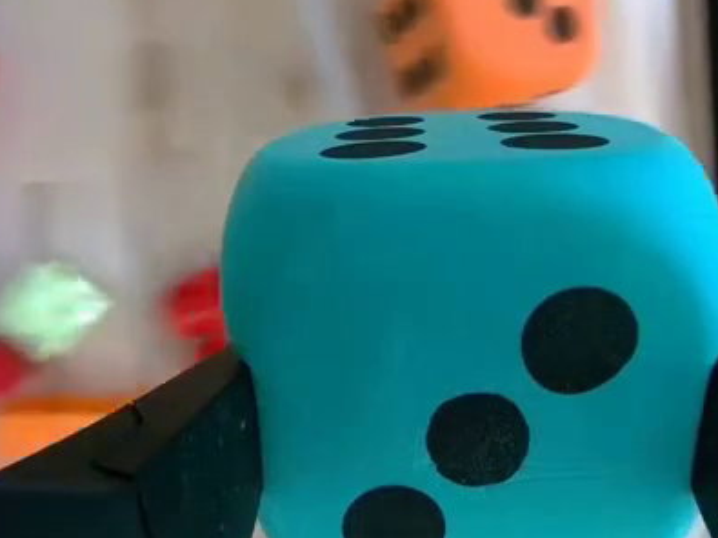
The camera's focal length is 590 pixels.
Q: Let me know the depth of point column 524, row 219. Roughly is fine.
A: Roughly 7 centimetres
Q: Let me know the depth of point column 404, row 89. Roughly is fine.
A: Roughly 31 centimetres
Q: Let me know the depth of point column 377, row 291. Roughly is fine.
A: Roughly 8 centimetres
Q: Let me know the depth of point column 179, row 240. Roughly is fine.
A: Roughly 30 centimetres
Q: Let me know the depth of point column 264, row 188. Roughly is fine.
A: Roughly 8 centimetres
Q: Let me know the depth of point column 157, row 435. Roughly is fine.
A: Roughly 7 centimetres
